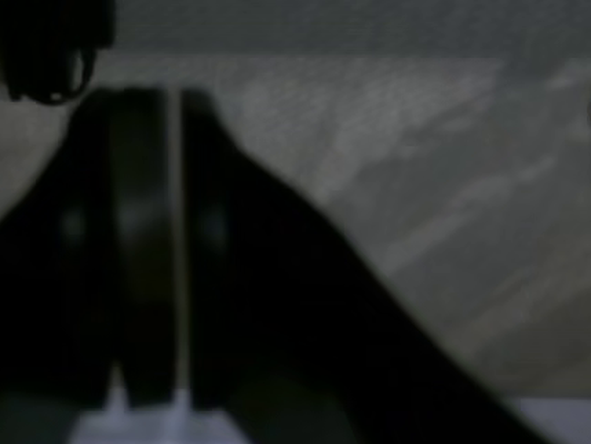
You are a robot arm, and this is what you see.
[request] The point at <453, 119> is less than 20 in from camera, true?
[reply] No.
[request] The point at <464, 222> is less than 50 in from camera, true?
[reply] Yes.
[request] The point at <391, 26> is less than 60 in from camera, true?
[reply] Yes.
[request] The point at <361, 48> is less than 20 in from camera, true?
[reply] No.
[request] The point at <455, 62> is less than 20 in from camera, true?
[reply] No.
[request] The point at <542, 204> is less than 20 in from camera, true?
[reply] No.
